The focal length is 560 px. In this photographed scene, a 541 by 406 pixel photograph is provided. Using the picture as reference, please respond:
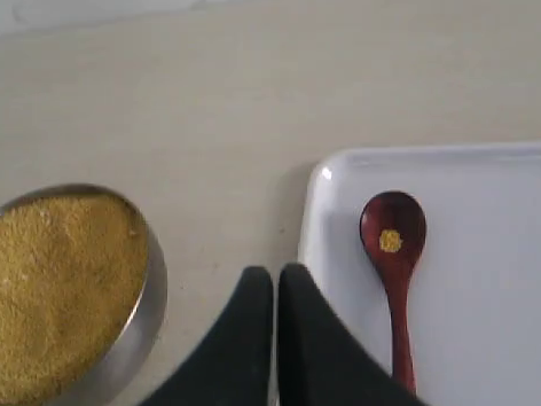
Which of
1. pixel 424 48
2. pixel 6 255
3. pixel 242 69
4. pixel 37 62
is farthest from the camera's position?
pixel 37 62

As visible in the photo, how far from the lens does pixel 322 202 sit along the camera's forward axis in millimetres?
397

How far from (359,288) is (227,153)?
0.166m

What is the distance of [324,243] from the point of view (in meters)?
0.377

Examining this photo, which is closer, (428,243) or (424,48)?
(428,243)

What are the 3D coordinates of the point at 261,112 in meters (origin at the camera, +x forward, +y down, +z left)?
(0.478, -0.077, 0.007)

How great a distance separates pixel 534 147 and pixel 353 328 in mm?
175

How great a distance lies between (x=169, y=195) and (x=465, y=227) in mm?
219

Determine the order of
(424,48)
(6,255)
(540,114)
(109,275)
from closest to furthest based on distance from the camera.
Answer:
(109,275), (6,255), (540,114), (424,48)

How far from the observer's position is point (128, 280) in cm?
32.1

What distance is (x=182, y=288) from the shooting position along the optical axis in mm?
384

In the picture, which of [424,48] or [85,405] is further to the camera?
[424,48]

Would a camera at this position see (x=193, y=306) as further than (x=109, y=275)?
Yes

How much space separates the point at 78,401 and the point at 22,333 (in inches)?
2.73

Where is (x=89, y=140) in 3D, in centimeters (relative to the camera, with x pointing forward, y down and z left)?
(50.7, -5.6, 16.2)

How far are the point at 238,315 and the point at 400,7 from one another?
0.500 metres

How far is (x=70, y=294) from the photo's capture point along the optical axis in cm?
34.0

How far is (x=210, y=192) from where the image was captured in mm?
434

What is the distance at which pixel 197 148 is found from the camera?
18.45 inches

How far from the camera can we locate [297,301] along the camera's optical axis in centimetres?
9.9

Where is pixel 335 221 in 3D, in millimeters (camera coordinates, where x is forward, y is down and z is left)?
(387, 13, -44)

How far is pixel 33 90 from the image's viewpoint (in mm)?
579

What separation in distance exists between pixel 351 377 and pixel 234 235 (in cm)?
32.6
